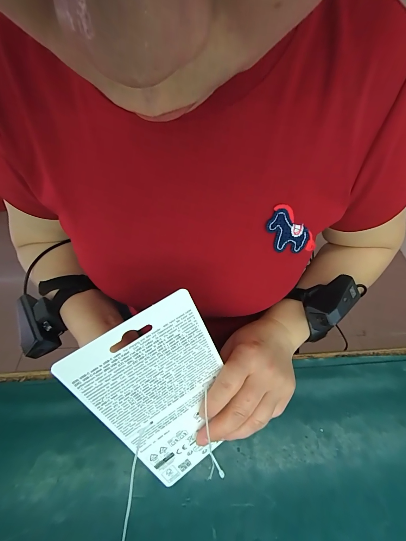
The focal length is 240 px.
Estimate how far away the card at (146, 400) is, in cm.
20.1
